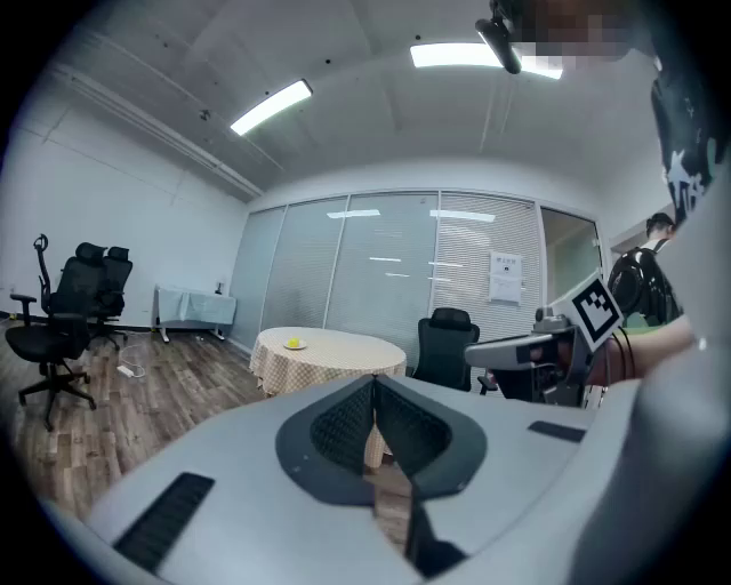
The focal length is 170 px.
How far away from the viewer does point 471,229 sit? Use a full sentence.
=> Point 471,229 is at a depth of 152.9 centimeters.
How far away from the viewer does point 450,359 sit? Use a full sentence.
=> Point 450,359 is at a depth of 127.6 centimeters.
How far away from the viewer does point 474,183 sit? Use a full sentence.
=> Point 474,183 is at a depth of 156.1 centimeters.
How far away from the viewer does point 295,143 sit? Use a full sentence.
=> Point 295,143 is at a depth of 230.7 centimeters.
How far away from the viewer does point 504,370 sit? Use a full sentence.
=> Point 504,370 is at a depth of 15.1 centimeters.
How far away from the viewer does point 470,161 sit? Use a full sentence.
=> Point 470,161 is at a depth of 160.2 centimeters.
